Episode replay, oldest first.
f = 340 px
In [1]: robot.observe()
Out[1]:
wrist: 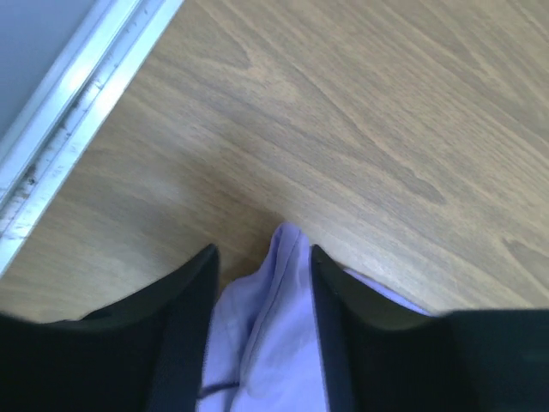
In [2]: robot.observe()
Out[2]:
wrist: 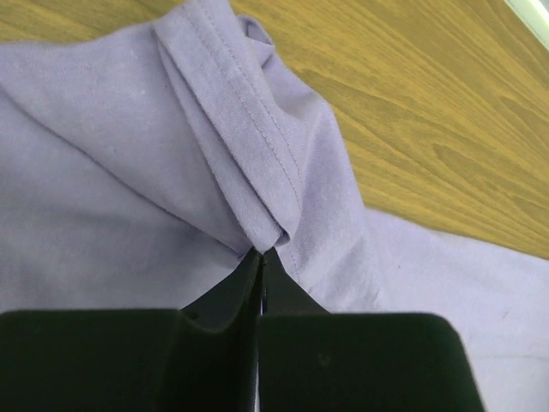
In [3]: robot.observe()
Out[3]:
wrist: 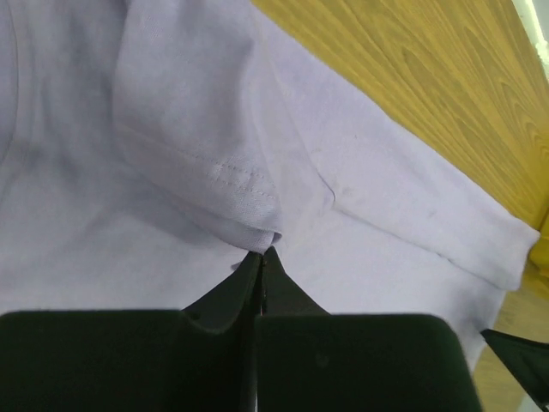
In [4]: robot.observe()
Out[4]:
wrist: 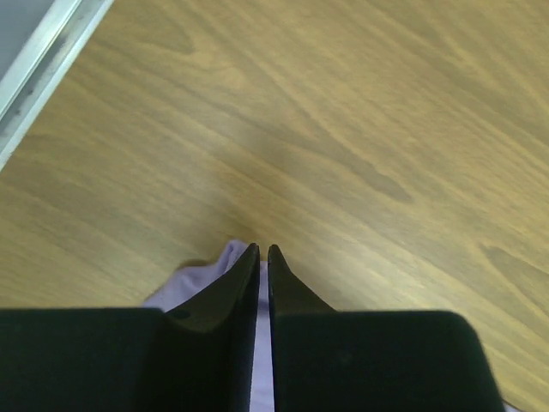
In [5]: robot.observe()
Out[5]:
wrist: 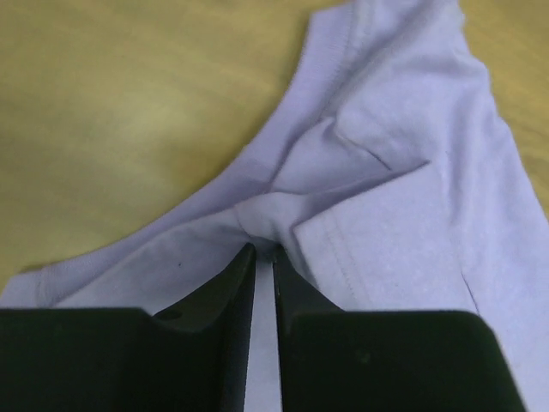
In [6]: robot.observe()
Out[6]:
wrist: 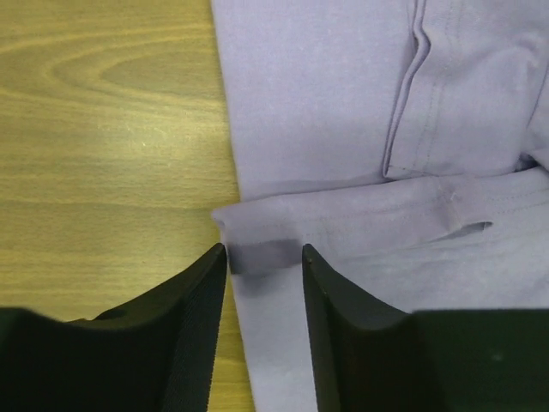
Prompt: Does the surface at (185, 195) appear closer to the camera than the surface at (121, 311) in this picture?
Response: no

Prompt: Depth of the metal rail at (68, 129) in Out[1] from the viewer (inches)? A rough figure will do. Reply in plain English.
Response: The metal rail at (68, 129) in Out[1] appears at a camera distance of 7 in.

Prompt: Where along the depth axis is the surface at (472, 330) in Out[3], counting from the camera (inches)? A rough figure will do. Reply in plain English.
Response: The distance from the camera to the surface at (472, 330) in Out[3] is 20 in.

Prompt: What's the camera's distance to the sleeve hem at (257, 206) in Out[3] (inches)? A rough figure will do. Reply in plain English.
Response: The camera depth at the sleeve hem at (257, 206) in Out[3] is 6 in.

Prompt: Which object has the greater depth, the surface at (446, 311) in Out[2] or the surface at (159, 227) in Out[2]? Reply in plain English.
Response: Looking at the surface at (446, 311) in Out[2] and the surface at (159, 227) in Out[2], the one further back is the surface at (446, 311) in Out[2].

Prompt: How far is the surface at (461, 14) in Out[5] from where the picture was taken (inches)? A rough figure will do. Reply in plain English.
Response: The surface at (461, 14) in Out[5] is at a depth of 6 in.

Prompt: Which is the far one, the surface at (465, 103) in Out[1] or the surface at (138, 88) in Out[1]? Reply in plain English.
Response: Out of the surface at (465, 103) in Out[1] and the surface at (138, 88) in Out[1], the one further from the camera is the surface at (465, 103) in Out[1].

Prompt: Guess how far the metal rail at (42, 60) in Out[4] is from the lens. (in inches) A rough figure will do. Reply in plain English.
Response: The metal rail at (42, 60) in Out[4] lies at roughly 7 in from the camera.

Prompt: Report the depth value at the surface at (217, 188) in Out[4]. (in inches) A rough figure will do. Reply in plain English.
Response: The surface at (217, 188) in Out[4] lies at roughly 7 in from the camera.

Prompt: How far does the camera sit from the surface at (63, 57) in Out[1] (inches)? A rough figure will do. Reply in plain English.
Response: The surface at (63, 57) in Out[1] has a depth from the camera of 7 in.

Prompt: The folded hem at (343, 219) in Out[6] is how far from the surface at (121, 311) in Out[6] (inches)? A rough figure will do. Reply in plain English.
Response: Going straight from the surface at (121, 311) in Out[6] to the folded hem at (343, 219) in Out[6] covers 4 in.

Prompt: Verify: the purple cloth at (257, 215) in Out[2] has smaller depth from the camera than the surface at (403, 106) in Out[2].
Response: yes

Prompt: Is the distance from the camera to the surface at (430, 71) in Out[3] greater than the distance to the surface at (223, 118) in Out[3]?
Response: yes

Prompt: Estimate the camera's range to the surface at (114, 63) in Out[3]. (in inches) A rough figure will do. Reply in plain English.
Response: The surface at (114, 63) in Out[3] sits 7 in from the camera.

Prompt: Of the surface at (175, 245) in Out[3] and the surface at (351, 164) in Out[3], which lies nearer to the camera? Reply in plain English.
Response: Of the surface at (175, 245) in Out[3] and the surface at (351, 164) in Out[3], nearest the camera position is the surface at (175, 245) in Out[3].

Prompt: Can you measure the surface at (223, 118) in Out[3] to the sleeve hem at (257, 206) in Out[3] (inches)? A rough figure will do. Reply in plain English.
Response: The distance separating the surface at (223, 118) in Out[3] and the sleeve hem at (257, 206) in Out[3] is roughly 2 in.

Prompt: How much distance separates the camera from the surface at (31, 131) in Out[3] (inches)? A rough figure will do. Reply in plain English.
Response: The surface at (31, 131) in Out[3] appears at a camera distance of 7 in.

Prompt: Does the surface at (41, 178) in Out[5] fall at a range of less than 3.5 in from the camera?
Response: no

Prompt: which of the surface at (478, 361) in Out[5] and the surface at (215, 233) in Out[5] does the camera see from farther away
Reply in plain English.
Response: Seen from the camera, of the surface at (478, 361) in Out[5] and the surface at (215, 233) in Out[5] the further one is the surface at (215, 233) in Out[5].

